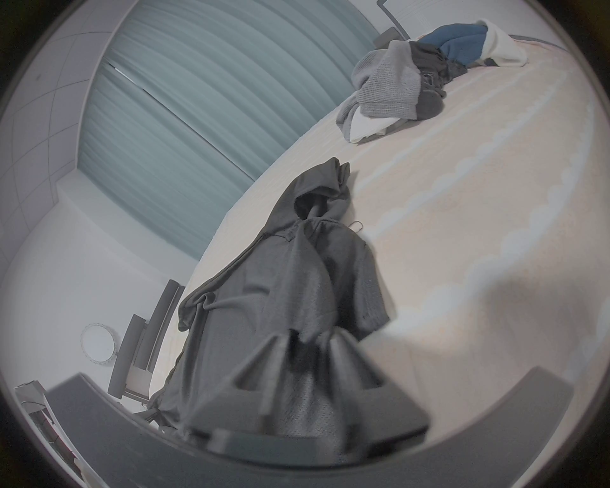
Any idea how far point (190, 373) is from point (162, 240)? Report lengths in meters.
2.580m
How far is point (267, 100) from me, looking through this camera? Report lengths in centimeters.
102.3cm
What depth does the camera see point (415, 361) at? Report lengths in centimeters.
6.1cm
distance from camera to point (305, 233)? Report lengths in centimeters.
12.8cm
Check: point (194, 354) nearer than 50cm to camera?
Yes
